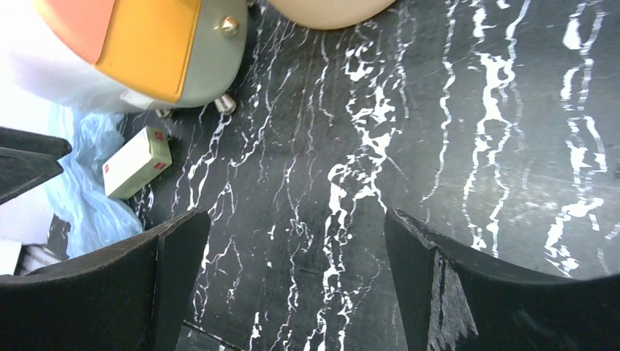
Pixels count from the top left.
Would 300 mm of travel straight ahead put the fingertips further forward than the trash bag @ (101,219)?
Yes
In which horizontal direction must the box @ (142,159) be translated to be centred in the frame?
Right
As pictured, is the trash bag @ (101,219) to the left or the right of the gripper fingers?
Left
